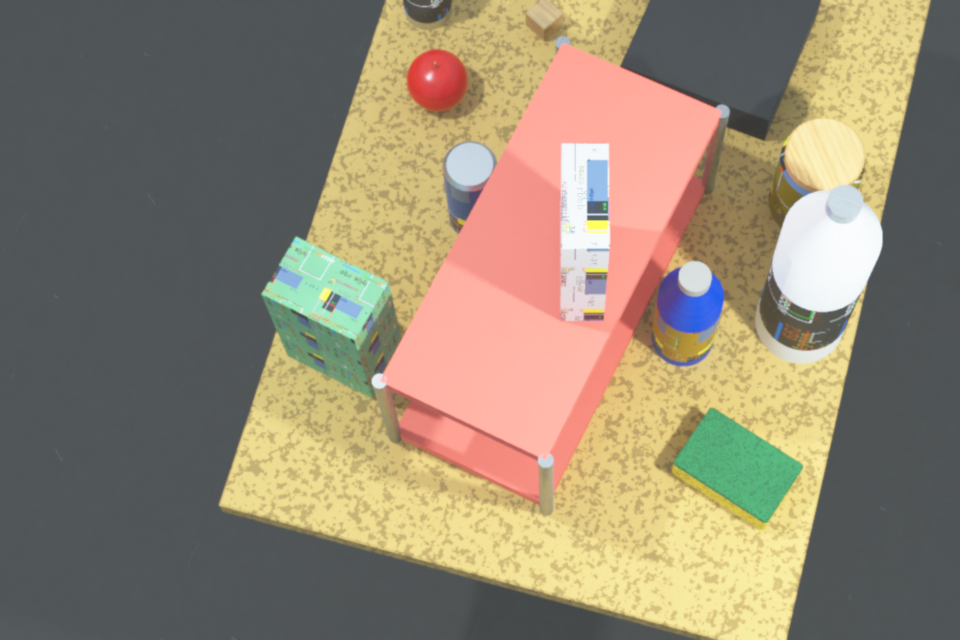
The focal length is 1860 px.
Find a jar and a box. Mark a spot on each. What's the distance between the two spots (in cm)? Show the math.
Jar: at (815, 163), depth ≈ 179.2 cm
Box: at (584, 231), depth ≈ 152.5 cm
Gap in the image plane ≈ 24.9 cm
Depth gap = 179.2 - 152.5 = 26.7 cm
Straight-line distance = √(gap in the image plane² + depth gap²) = √(24.9² + 26.7²) = 36.5 cm
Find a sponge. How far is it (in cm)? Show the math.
Pixel: (737, 468)
Opposite edges: (690, 438), (784, 498)
Size in pixels = √((784 - 690)² + (498 - 438)²) = 112 px
Real size ≈ 10.6 cm
Distance from the camera = focal length × real size / size in pixels = 1860 × 10.6 / 112 = 176.0 cm
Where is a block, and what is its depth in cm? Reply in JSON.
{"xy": [544, 19], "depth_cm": 196.5}
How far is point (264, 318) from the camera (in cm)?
262.1
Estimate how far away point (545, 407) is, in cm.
166.3
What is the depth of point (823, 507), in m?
2.50
